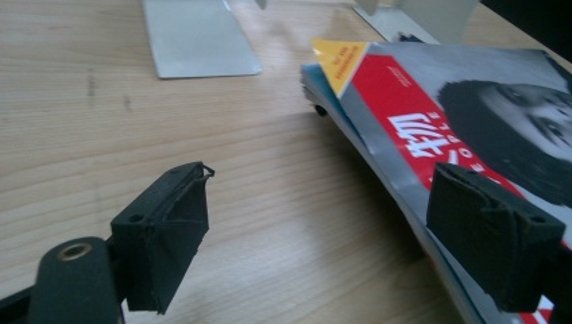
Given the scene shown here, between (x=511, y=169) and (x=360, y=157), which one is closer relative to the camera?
(x=511, y=169)

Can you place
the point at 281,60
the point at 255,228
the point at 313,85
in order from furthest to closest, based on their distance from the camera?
the point at 281,60, the point at 313,85, the point at 255,228

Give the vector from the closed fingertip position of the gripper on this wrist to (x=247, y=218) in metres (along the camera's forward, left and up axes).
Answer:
(0.056, 0.032, -0.025)

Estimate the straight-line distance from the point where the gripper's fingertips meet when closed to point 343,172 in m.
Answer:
0.100

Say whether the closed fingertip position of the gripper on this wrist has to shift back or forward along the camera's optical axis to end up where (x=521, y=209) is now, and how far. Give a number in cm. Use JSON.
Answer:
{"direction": "back", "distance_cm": 4.7}

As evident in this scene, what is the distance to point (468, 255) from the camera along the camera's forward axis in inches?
3.12

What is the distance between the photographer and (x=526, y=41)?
480mm

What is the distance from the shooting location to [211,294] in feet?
0.462

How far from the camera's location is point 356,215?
189 mm

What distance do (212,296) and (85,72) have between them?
0.593 ft

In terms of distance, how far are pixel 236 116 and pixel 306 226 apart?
0.096 meters

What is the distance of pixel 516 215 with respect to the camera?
6.5 cm

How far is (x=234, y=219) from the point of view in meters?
0.167

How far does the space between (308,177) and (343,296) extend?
76 millimetres

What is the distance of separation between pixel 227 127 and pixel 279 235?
0.086 m

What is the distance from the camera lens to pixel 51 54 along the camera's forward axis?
210mm

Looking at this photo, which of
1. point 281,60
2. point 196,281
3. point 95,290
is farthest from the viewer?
point 281,60

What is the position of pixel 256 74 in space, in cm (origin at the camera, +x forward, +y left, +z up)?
(25.2, 2.5, 7.5)

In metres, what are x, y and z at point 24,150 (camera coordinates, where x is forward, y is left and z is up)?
(0.161, 0.145, 0.006)

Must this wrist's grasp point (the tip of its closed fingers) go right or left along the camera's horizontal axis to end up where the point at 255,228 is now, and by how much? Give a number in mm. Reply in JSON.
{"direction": "left", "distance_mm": 27}

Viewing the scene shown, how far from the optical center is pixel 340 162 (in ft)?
0.700

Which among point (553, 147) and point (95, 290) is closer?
point (95, 290)

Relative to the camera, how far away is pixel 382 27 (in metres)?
0.371

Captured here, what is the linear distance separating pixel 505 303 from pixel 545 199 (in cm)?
11.9

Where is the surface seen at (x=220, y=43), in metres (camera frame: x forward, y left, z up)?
(0.264, 0.060, 0.107)

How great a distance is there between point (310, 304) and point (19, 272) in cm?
13.3

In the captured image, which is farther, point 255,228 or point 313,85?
point 313,85
